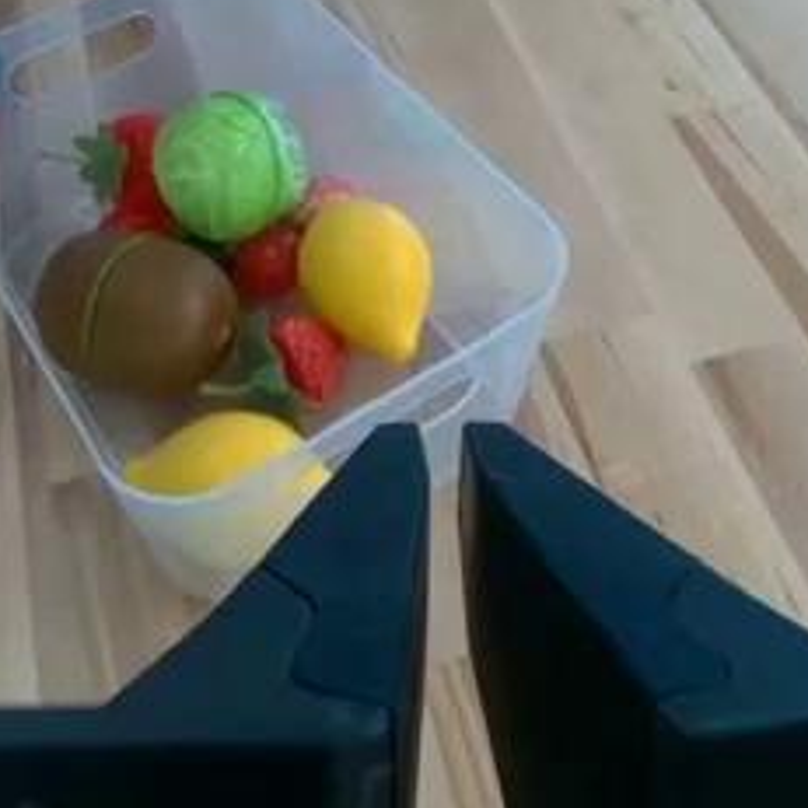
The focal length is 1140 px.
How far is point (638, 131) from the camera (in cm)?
45.8
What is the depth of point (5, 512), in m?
0.362
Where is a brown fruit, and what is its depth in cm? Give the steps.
Location: (131, 295)
Edge pixels: (39, 280), (228, 343)
Apparent span = sqrt((228 - 39)**2 + (343 - 280)**2) = 199 px
Physical span ~ 6.5 cm
Depth = focal length * physical span / apparent span = 1140 * 6.5 / 199 = 37.2 cm
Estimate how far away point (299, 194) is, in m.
0.377
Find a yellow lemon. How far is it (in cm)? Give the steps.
Location: (365, 253)
Edge pixels: (302, 239), (427, 302)
Apparent span = sqrt((427 - 302)**2 + (302 - 239)**2) = 140 px
Physical span ~ 4.2 cm
Depth = focal length * physical span / apparent span = 1140 * 4.2 / 140 = 34.2 cm
